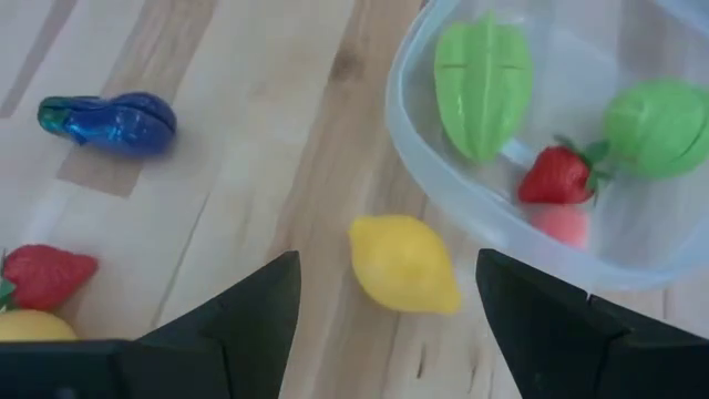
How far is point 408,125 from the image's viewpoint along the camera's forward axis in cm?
16.5

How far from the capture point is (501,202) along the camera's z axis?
203 millimetres

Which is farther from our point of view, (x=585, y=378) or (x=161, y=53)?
(x=161, y=53)

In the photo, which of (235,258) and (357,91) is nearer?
(235,258)

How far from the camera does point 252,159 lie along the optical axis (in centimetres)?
21.2

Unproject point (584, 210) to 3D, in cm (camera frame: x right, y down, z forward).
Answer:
(11.5, 0.4, 18.0)

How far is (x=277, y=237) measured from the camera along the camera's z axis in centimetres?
20.0

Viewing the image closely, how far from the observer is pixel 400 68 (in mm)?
173

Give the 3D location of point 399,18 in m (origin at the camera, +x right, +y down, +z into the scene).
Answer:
(0.029, -0.123, 0.239)

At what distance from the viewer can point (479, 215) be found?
158mm

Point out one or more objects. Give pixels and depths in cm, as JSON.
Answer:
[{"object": "small yellow lemon", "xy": [404, 264], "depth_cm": 16.2}, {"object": "red strawberry", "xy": [554, 176], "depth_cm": 17.8}]

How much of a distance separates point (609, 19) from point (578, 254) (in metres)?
0.187

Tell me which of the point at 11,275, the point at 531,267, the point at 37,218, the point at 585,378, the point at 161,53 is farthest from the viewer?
the point at 161,53

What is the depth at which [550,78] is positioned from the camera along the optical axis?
8.85 inches

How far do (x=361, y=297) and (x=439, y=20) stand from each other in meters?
0.150

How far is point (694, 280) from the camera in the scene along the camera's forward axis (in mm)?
197

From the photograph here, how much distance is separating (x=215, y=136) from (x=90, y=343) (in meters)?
0.196

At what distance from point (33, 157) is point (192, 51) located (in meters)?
0.112
